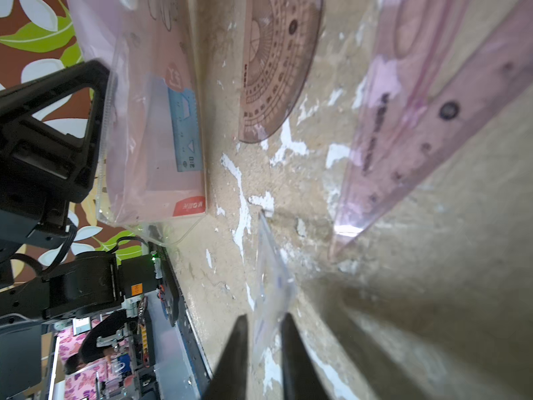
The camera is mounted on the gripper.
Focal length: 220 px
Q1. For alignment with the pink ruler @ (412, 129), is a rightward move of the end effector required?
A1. Yes

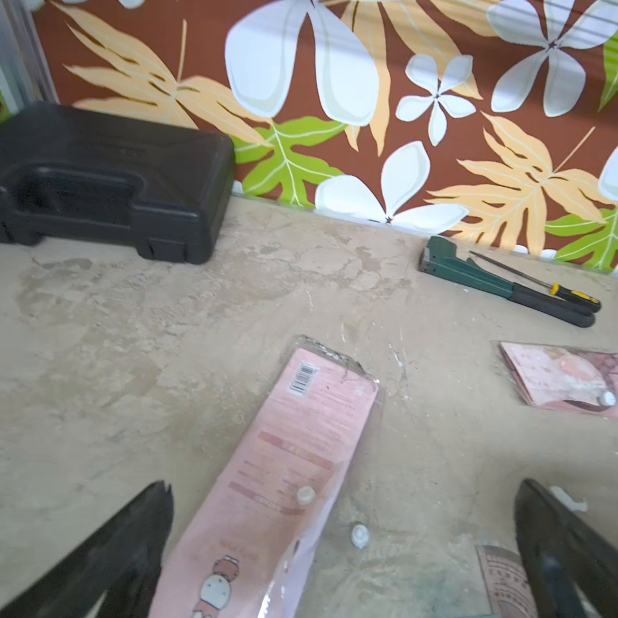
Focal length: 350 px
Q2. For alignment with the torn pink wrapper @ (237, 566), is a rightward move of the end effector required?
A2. No

